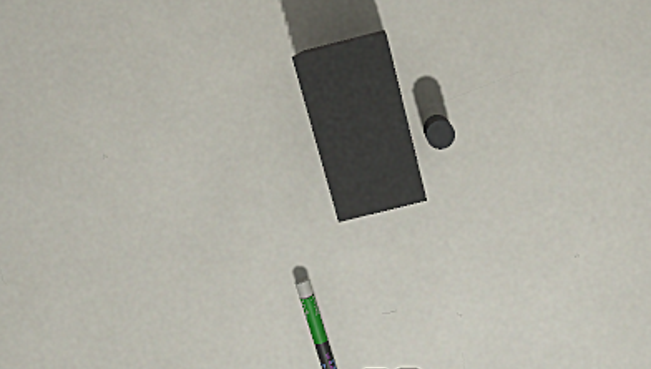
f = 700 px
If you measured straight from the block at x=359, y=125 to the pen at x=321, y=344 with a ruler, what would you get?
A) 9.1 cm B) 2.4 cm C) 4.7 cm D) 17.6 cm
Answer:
D
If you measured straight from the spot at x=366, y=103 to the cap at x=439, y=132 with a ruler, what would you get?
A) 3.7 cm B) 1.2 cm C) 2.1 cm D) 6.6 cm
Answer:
D
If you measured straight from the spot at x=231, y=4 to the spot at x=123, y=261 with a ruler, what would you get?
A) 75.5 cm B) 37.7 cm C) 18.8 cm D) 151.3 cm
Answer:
C
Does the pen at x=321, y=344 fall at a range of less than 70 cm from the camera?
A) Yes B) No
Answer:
A
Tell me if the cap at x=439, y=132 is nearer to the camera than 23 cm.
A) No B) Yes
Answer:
A
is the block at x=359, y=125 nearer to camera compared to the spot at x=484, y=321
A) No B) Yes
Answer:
B
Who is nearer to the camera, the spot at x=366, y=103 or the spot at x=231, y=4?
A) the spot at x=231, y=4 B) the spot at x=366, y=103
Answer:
B
